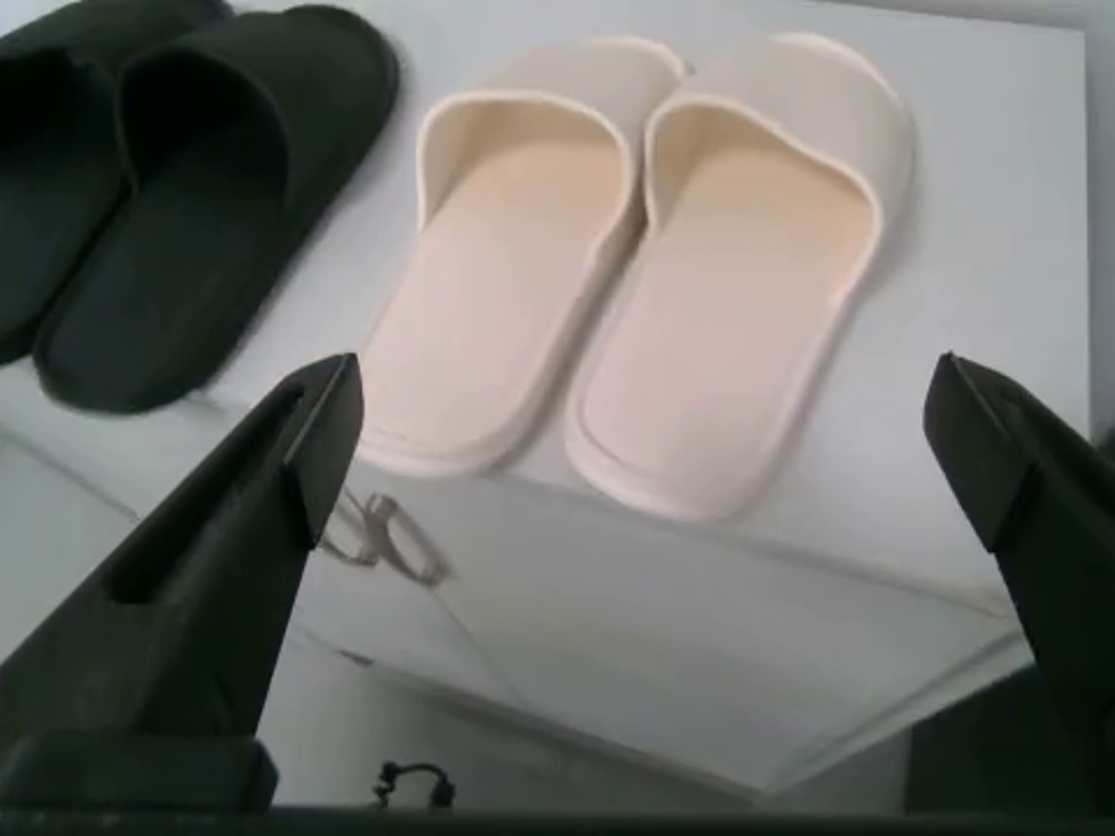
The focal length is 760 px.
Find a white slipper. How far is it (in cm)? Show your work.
Pixel: (718, 277)
Endpoints: (648, 233), (838, 324)
Size in the image = sqrt((838 - 648)^2 + (324 - 233)^2) = 211 px
Actual size: about 9.6 cm
Distance from the camera = focal length * actual size / size in the image = 760 * 9.6 / 211 = 34.6 cm
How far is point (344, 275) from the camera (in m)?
0.354
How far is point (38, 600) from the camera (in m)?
1.169
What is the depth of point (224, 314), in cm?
32.8
